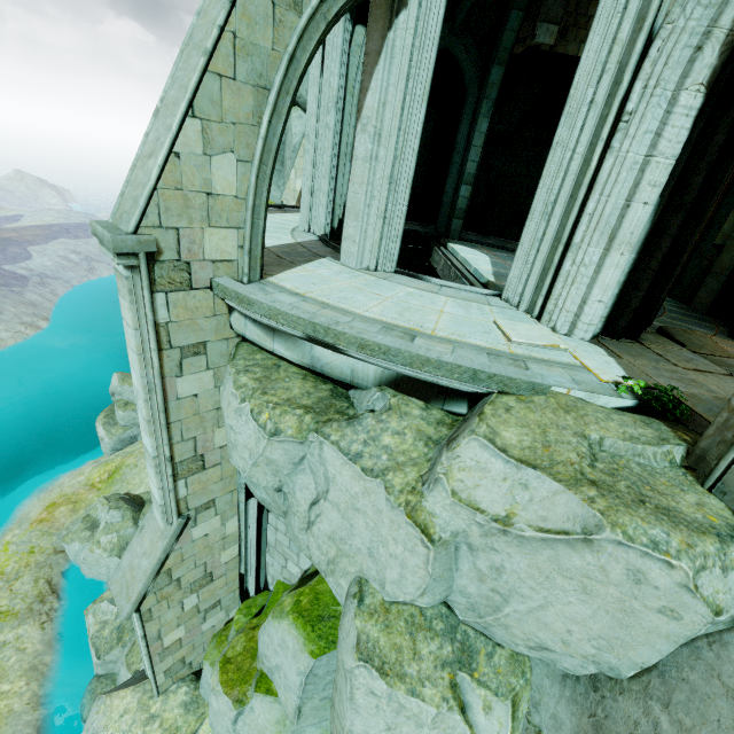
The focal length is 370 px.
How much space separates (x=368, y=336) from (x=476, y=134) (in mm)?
12286

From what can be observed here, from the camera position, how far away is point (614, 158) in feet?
15.6

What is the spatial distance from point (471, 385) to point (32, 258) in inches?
2224

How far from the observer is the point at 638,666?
257 cm

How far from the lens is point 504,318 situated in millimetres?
5883

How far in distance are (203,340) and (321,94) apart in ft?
22.8

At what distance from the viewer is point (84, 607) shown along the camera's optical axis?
49.6 feet

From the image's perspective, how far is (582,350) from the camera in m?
5.11

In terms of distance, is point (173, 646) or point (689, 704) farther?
point (173, 646)

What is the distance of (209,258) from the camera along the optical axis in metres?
4.97

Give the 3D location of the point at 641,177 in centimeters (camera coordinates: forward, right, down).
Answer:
(455, 340, -235)

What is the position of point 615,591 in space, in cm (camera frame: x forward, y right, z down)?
(246, 167, 150)

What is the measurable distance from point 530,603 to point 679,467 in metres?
1.75

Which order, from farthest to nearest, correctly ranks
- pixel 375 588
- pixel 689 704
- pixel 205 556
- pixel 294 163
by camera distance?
pixel 294 163
pixel 205 556
pixel 375 588
pixel 689 704

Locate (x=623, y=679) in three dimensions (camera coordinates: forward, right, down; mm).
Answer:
(2670, 1865, 2274)

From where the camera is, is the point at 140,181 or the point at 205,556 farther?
the point at 205,556

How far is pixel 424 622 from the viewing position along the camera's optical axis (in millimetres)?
3551

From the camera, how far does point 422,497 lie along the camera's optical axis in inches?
131

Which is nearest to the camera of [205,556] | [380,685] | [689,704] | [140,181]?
[689,704]

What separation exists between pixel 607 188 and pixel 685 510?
13.6 ft

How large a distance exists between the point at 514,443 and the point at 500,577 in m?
1.10

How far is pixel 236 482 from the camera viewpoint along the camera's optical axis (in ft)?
23.6

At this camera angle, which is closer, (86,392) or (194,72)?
(194,72)
